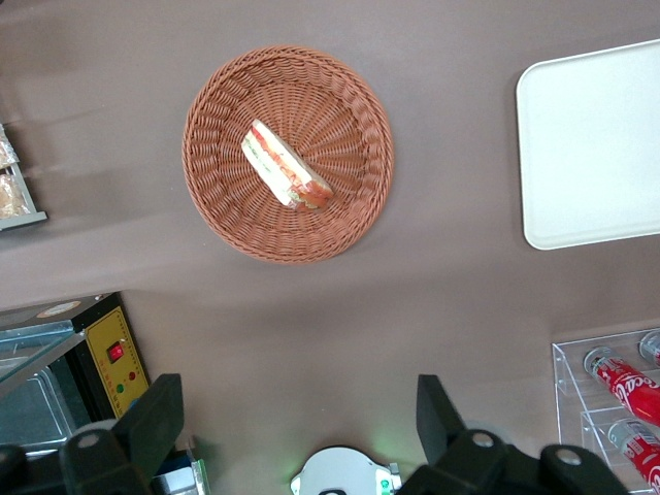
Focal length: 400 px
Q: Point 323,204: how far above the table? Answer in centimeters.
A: 1.6 cm
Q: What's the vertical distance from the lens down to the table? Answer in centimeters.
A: 61.0 cm
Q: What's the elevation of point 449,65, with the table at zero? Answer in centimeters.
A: 0.0 cm
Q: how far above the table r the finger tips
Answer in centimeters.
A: 46.7 cm
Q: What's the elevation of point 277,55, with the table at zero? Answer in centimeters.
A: 4.8 cm
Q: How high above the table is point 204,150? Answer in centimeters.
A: 2.9 cm
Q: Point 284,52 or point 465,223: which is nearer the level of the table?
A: point 465,223
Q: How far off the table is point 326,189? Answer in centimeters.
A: 2.7 cm
